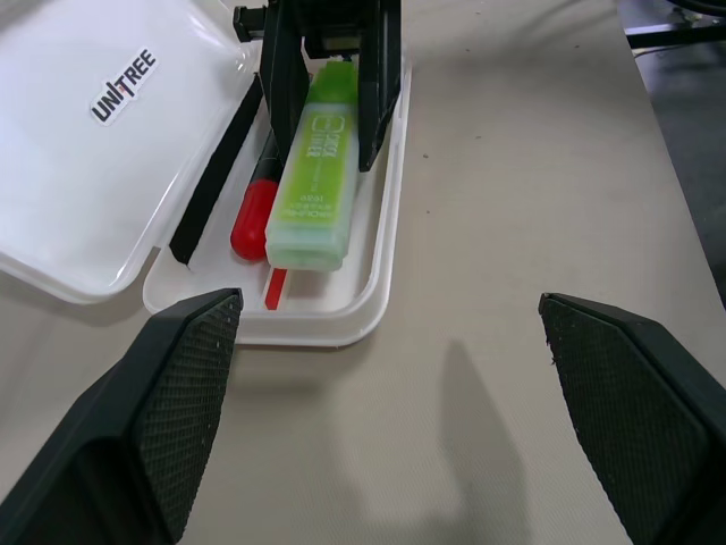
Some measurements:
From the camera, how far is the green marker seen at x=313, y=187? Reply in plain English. Maybe 149 millimetres.
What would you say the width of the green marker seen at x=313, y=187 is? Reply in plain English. Maybe 25 millimetres.
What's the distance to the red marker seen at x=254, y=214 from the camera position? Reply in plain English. 169 millimetres or so.
